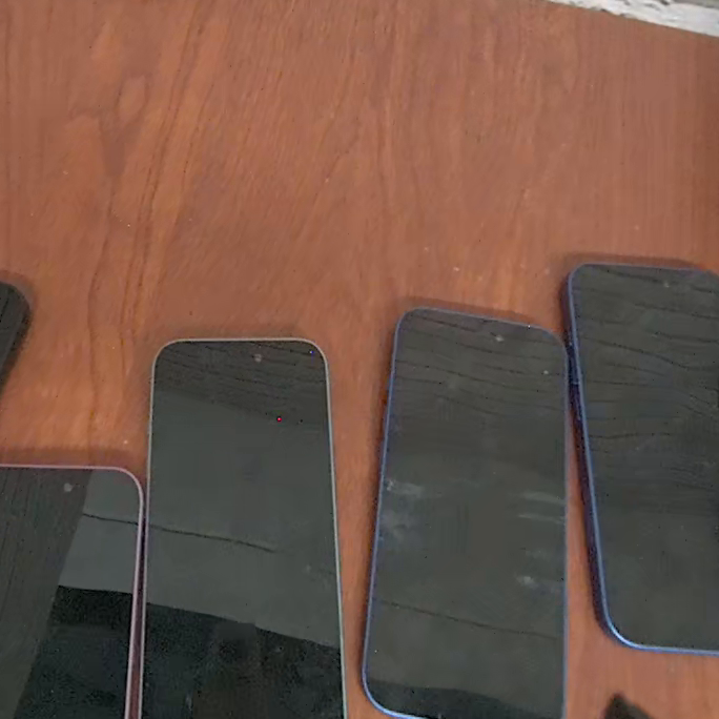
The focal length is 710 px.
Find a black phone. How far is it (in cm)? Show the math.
Location: (461, 663)
Endpoints: (377, 516), (565, 532)
Size in pixels = √((565 − 377)² + (532 − 516)²) = 189 px
True size ≈ 7.3 cm
Distance from the camera = focal length × true size ÷ size in pixels = 710 × 7.3 ÷ 189 = 27.4 cm
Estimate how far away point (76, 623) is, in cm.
25.6
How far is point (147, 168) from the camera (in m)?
0.343
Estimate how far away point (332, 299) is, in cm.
31.6
